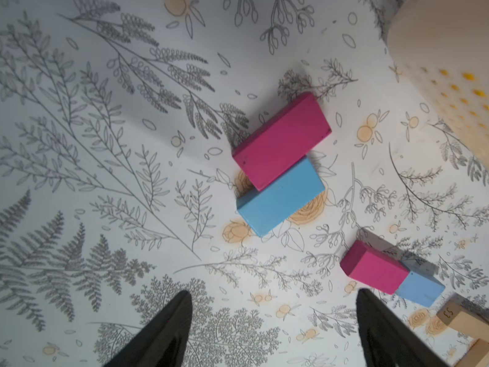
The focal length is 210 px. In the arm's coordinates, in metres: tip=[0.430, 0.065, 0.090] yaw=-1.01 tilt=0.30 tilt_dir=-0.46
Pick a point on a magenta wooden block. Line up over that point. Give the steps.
Magenta wooden block: pixel (297, 127)
Spot straight below the gripper: (251, 233)
Offset right in the image ≈ 0.031 m
Offset up in the image ≈ 0.068 m
Image right, in the arm's axes = (cos(yaw), sin(yaw)) = (cos(-1.01), sin(-1.01)) = (0.532, -0.847)
Image up, in the arm's axes = (-sin(yaw), cos(yaw)) = (0.847, 0.532)
Move = offset right × image right + offset up × image up = 0.031 × (0.532, -0.847) + 0.068 × (0.847, 0.532) = (0.074, 0.010) m
Target = tip + move = (0.430, 0.065) + (0.074, 0.010) = (0.504, 0.075) m
Length of the move = √(0.074² + 0.010²) = 0.075 m
Already lined up (within 0.02 m)? 0.075 ≥ 0.02, so no
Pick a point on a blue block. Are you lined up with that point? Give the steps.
Blue block: pixel (267, 207)
Spot straight below the gripper: (251, 233)
Offset right in the image ≈ 0.012 m
Offset up in the image ≈ 0.019 m
Image right, in the arm's axes = (cos(yaw), sin(yaw)) = (cos(-1.01), sin(-1.01)) = (0.532, -0.847)
Image up, in the arm's axes = (-sin(yaw), cos(yaw)) = (0.847, 0.532)
Move = offset right × image right + offset up × image up = 0.012 × (0.532, -0.847) + 0.019 × (0.847, 0.532) = (0.022, 0.000) m
Target = tip + move = (0.430, 0.065) + (0.022, 0.000) = (0.452, 0.065) m
Length of the move = √(0.022² + 0.000²) = 0.022 m
Lined up (within 0.02 m)? 0.022 ≥ 0.02, so no
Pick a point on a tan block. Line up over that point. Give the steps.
Tan block: pixel (482, 352)
Spot straight below the gripper: (251, 233)
Offset right in the image ≈ 0.319 m
Offset up in the image ≈ -0.225 m
Image right, in the arm's axes = (cos(yaw), sin(yaw)) = (cos(-1.01), sin(-1.01)) = (0.532, -0.847)
Image up, in the arm's axes = (-sin(yaw), cos(yaw)) = (0.847, 0.532)
Move = offset right × image right + offset up × image up = 0.319 × (0.532, -0.847) + (-0.225) × (0.847, 0.532) = (-0.021, -0.390) m
Target = tip + move = (0.430, 0.065) + (-0.021, -0.390) = (0.409, -0.325) m
Length of the move = √((-0.021)² + (-0.390)²) = 0.391 m
Already lined up (within 0.02 m)? 0.391 ≥ 0.02, so no
